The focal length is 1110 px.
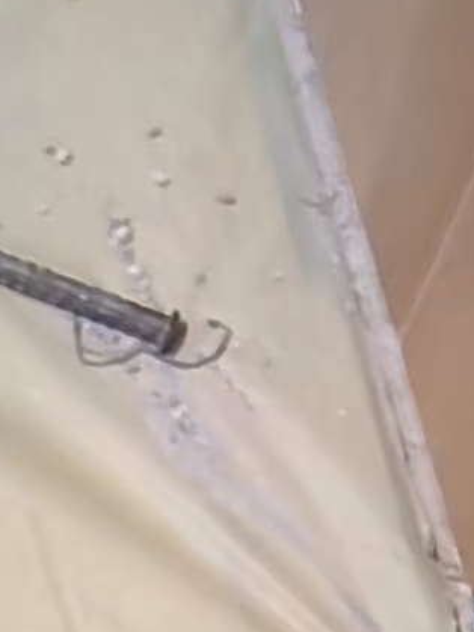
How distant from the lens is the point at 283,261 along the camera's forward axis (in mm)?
614

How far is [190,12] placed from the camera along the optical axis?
689mm

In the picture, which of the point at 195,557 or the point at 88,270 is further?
the point at 88,270

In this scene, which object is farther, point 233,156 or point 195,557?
point 233,156

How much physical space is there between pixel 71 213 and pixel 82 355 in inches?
3.69

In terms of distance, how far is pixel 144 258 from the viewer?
0.618m

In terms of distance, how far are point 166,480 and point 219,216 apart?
6.30 inches

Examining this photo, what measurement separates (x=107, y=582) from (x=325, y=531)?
109 mm

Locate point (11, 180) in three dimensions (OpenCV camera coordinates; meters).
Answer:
(-0.129, -0.078, 0.638)

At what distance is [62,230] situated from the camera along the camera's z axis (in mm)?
624

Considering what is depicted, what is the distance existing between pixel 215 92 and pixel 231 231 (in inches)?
3.60

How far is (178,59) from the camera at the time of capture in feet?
2.222

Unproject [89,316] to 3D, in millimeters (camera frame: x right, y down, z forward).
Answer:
(-79, 0, 591)

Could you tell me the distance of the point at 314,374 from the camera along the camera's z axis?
58.1 centimetres

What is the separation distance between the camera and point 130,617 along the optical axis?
0.510 meters

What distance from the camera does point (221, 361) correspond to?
1.929ft

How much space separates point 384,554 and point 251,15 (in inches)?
12.79

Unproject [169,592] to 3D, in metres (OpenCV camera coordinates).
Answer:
(-0.032, 0.132, 0.520)

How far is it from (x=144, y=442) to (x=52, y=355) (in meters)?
0.068

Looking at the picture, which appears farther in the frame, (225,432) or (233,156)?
(233,156)

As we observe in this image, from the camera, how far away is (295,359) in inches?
23.08
